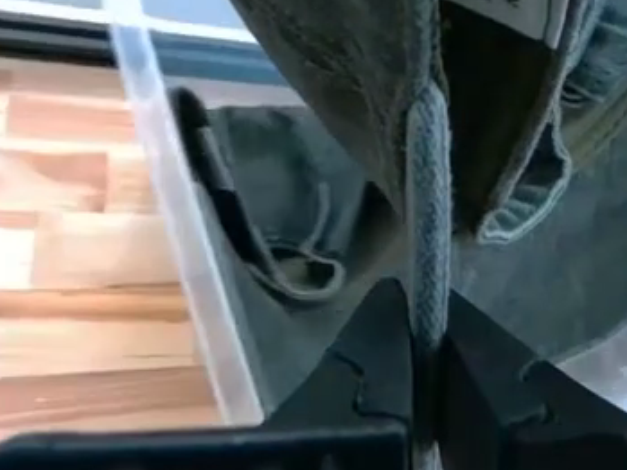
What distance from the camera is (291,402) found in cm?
6.5

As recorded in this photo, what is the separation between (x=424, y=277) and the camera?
0.084 meters

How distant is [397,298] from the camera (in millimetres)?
96

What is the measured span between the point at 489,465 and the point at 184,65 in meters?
0.304

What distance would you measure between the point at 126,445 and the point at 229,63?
1.051 ft

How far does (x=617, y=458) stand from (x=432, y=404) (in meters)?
0.050

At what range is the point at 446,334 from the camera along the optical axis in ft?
0.273

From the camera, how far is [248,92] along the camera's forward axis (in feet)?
1.150

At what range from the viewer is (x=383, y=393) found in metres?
0.066

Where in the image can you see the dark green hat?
(511, 78)

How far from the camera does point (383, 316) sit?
89 mm

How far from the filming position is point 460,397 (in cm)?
7.5

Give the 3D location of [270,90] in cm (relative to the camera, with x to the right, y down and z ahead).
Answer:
(-2.6, -8.8, 35.4)

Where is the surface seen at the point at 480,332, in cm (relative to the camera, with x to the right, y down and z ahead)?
(2.4, 1.4, 8.2)
